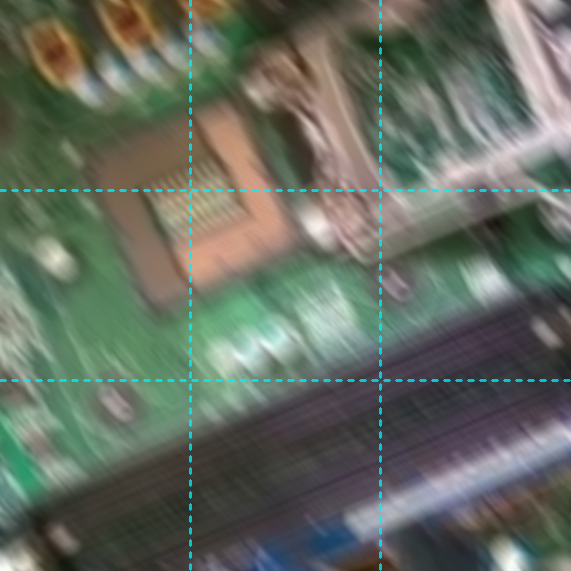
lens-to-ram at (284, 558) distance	0.198 m
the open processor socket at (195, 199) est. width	0.039 m
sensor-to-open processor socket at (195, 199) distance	0.212 m
